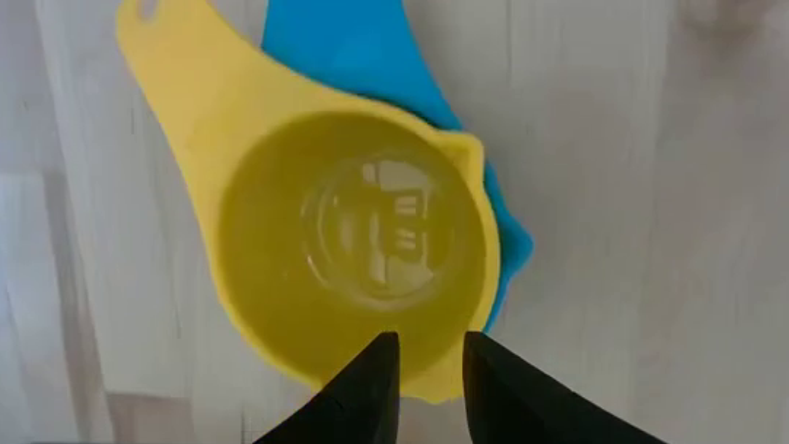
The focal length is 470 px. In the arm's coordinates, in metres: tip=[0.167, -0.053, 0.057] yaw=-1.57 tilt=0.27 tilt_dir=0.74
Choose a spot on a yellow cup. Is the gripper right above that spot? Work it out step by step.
Yellow cup: pixel (343, 206)
Where the gripper would land: (441, 310)
Gap right in the image: about -0.034 m
Gap up in the image: about 0.032 m
Image right, in the arm's axes = (cos(yaw), sin(yaw)) = (cos(-1.57), sin(-1.57)) = (0.001, -1.000)
Image up, in the arm's axes = (-sin(yaw), cos(yaw)) = (1.000, 0.001)
Move = gap right * image right + gap up * image up = -0.034 * (0.001, -1.000) + 0.032 * (1.000, 0.001) = (0.032, 0.034) m
Goal = tip + move = (0.167, -0.053) + (0.032, 0.034) = (0.199, -0.019) m
Length of the move = sqrt(0.032^2 + 0.034^2) = 0.047 m
Lined up (within 0.02 m)? 0.047 >= 0.02, so no
